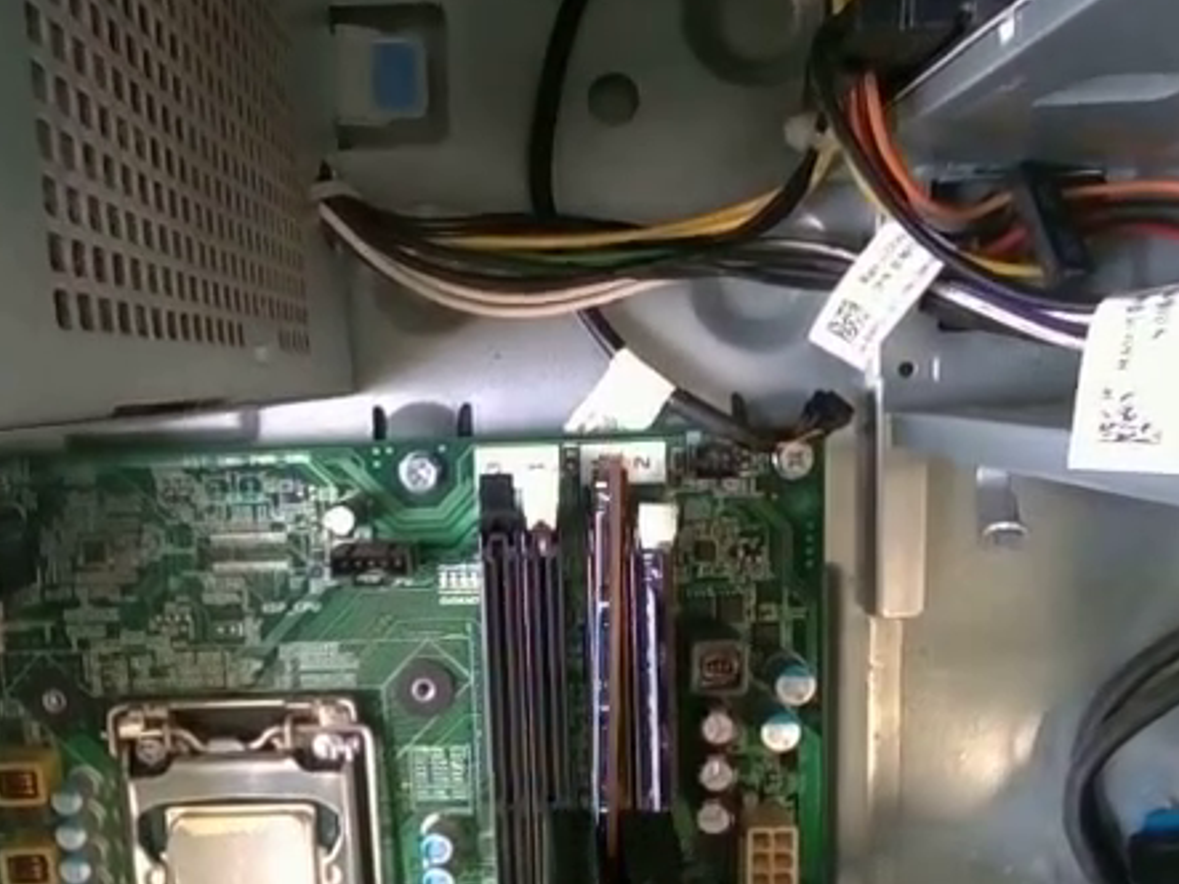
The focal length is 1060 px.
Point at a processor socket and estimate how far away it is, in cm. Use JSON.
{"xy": [254, 810], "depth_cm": 21.1}
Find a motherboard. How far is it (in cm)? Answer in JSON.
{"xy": [49, 736], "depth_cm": 21.4}
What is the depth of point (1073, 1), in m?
0.11
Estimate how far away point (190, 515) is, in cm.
20.7
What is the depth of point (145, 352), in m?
0.10
